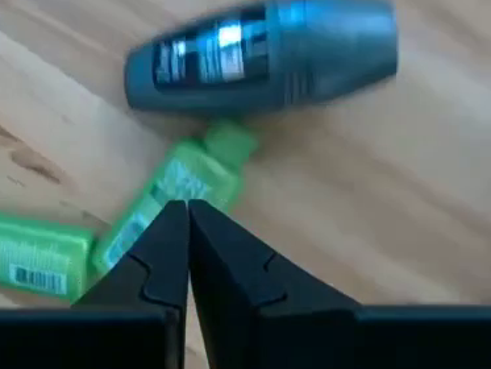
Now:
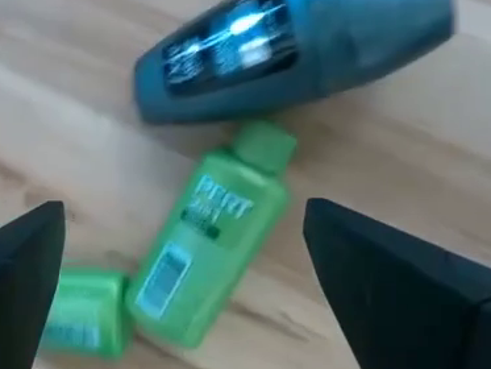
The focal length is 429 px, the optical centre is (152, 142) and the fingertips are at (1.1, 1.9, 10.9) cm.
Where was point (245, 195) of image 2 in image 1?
[207, 181]
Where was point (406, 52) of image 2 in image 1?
[355, 84]
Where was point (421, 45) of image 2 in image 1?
[368, 80]
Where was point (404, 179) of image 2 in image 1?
[343, 186]
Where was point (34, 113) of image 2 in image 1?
[31, 82]
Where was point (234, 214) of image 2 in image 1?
[196, 195]
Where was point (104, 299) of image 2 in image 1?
[74, 253]
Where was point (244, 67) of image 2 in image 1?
[223, 75]
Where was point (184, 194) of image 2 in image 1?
[157, 173]
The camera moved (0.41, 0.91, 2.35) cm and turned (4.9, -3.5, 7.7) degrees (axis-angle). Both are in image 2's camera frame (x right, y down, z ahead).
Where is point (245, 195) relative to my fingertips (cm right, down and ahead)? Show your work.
Match in image 1: (207, 181)
Lens distortion: small
Without the rotation = (207, 181) rotated by (-4.9, 3.5, -7.7) degrees = (242, 209)
Disparity in y = 209 - 195 = 14 px
Pixels from centre = 209 - 142 = 67 px
Depth = (focal length * move down - pixels from centre * move ahead) / disparity = (429 * 0.91 - 67 * 2.35) / 14 = (390.39 - 157.45) / 14 = 232.94 / 14 = 16.6 cm
Right of the camera = (x - centre x) * depth / focal length = (245 - 152) * 16.6 / 429 = 3.6 cm
Down from the camera = (y - centre y) * depth / focal length = (195 - 142) * 16.6 / 429 = 2.1 cm
From the fingertips = (right, down, depth) - fingertips = (3.6, 2.1, 16.6) - (1.1, 1.9, 10.9) = (2.5, 0.2, 5.7) cm
Would the fingertips close on that exact spot? no
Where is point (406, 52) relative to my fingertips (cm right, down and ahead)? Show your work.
Match in image 1: (355, 84)
Lens distortion: small
Without the rotation = (355, 84) rotated by (-4.9, 3.5, -7.7) degrees = (378, 91)
Disparity in y = 91 - 52 = 39 px
Pixels from centre = 91 - 142 = -51 px
Depth = (focal length * move down - pixels from centre * move ahead) / disparity = (429 * 0.91 - (-51) * 2.35) / 39 = (390.39 - (-119.85)) / 39 = 510.24 / 39 = 13.1 cm
Right of the camera = (x - centre x) * depth / focal length = (406 - 152) * 13.1 / 429 = 7.8 cm
Down from the camera = (y - centre y) * depth / focal length = (52 - 142) * 13.1 / 429 = -2.7 cm
From the fingertips = (right, down, depth) - fingertips = (7.8, -2.7, 13.1) - (1.1, 1.9, 10.9) = (6.7, -4.6, 2.2) cm
Would the fingertips close on that exact spot? no
